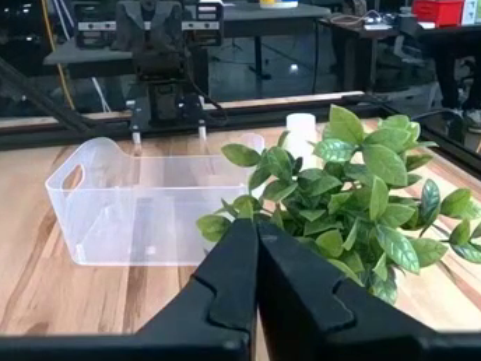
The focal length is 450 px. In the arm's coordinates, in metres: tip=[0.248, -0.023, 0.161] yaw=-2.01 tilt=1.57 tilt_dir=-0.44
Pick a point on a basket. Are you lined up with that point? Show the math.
Basket: pixel (130, 200)
Where the gripper would land, going straight down: below the image
Gap right in the image ≈ -0.096 m
Gap up in the image ≈ 0.274 m
Image right, in the arm's axes = (cos(yaw), sin(yaw)) = (cos(-2.01), sin(-2.01)) = (-0.425, -0.905)
Image up, in the arm's axes = (-sin(yaw), cos(yaw)) = (0.905, -0.425)
Move = gap right · image right + gap up · image up = -0.096 · (-0.425, -0.905) + 0.274 · (0.905, -0.425) = (0.289, -0.030) m
New position = tip + move = (0.248, -0.023) + (0.289, -0.030) = (0.537, -0.053) m
Distance to move = √(0.289² + (-0.030)²) = 0.291 m
Lined up (within 0.02 m)? 0.291 ≥ 0.02, so no
